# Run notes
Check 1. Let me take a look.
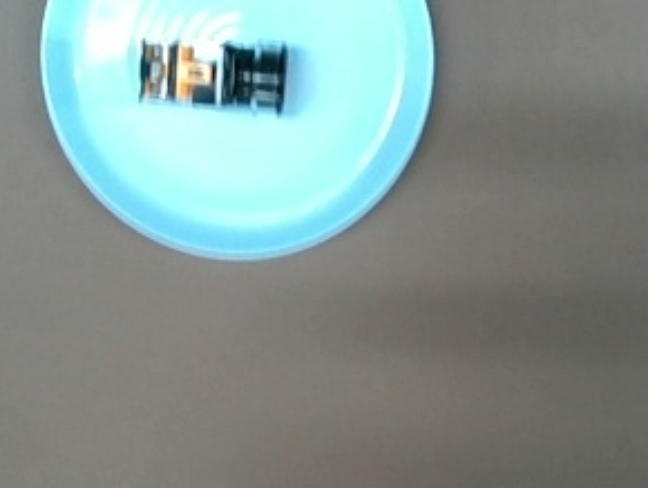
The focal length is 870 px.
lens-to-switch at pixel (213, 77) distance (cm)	39.4
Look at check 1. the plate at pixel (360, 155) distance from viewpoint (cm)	42.5
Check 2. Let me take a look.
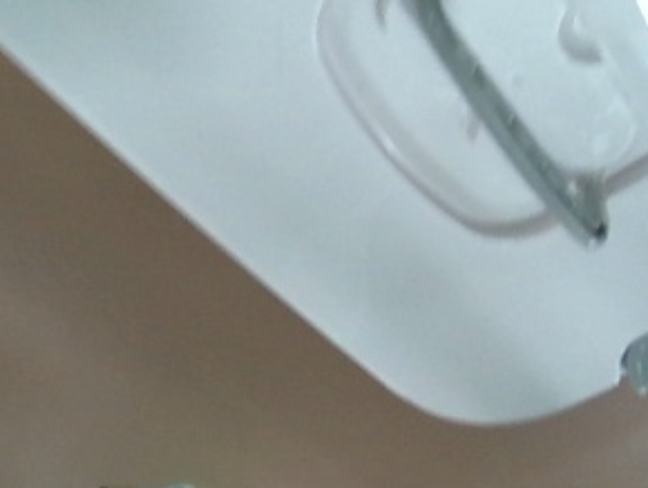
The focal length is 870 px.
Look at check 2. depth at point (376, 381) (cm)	59.2
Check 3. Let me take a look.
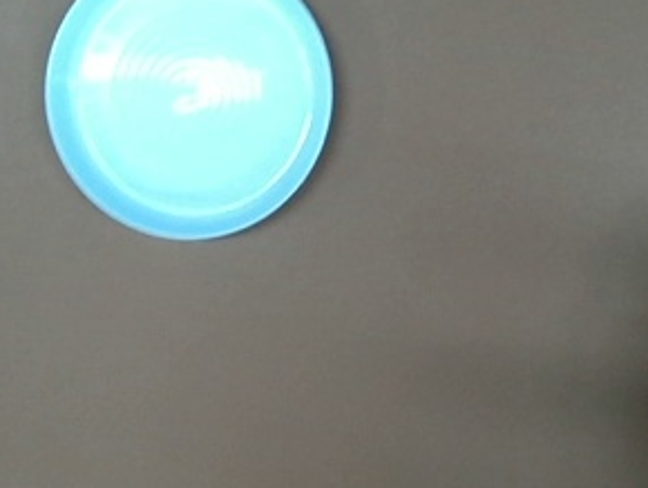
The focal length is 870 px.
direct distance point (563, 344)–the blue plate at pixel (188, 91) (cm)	29.9
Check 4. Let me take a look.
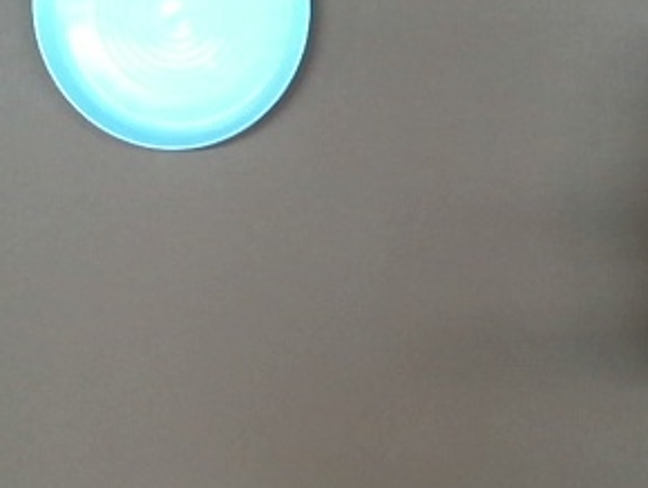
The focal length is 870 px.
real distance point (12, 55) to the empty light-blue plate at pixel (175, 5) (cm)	12.0
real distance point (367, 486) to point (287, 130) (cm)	26.7
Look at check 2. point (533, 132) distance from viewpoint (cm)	28.5
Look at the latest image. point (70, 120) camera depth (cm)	60.4
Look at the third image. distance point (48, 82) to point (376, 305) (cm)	25.9
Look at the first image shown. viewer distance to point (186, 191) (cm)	43.0
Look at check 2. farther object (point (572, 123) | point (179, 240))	point (179, 240)
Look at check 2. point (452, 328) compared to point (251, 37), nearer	point (251, 37)
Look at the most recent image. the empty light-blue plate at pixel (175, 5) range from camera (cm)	58.4
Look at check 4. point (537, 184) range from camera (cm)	60.5
